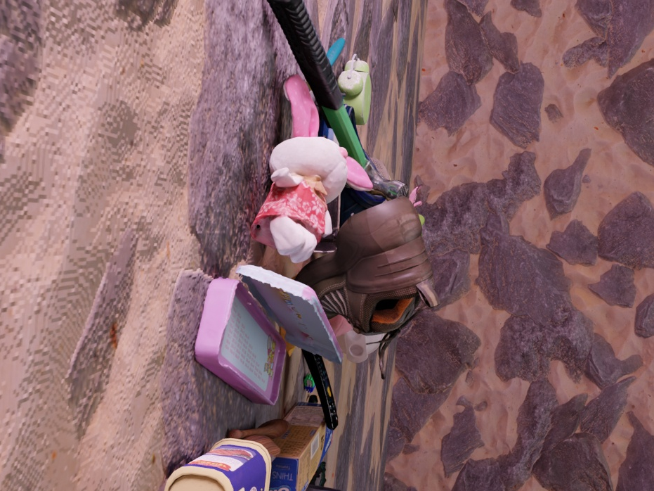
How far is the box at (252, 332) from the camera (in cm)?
60.4
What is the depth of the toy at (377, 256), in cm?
85.5
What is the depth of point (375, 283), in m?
0.616
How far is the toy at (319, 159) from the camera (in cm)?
64.8
